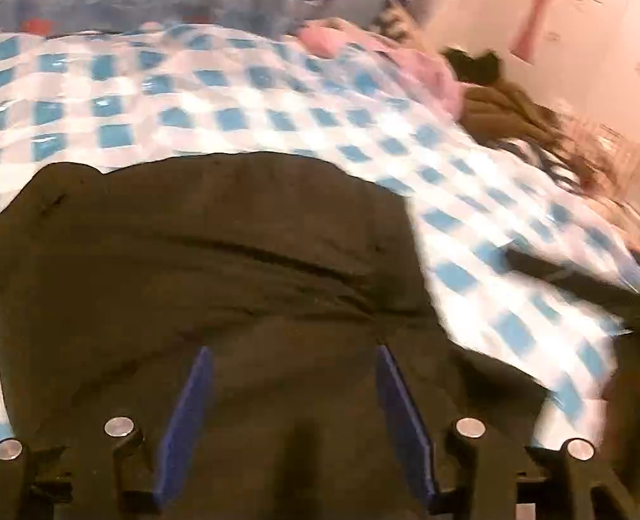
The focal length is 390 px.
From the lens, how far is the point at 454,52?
1393 millimetres

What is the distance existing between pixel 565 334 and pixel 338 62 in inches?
32.63

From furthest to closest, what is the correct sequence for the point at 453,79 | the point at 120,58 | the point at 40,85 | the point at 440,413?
the point at 453,79, the point at 120,58, the point at 40,85, the point at 440,413

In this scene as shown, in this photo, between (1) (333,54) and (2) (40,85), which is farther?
(1) (333,54)

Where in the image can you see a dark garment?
(206, 271)

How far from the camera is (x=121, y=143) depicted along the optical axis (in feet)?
1.82

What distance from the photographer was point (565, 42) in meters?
1.14

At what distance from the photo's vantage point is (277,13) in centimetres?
95.1

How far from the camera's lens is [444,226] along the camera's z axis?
643 millimetres

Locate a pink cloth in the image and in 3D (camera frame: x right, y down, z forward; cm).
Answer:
(396,54), at (24.0, -61.2, 105.1)

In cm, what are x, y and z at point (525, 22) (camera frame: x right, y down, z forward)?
(85.9, -95.3, 122.6)

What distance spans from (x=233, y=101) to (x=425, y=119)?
1.621 feet

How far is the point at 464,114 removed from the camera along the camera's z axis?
1053mm

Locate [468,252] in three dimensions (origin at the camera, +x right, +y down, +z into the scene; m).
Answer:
(0.239, -0.012, 0.602)

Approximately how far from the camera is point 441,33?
57.64 inches

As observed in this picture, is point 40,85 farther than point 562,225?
No

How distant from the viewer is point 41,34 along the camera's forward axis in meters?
0.69

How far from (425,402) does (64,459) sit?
8.0cm

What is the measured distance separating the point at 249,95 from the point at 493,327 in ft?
2.02
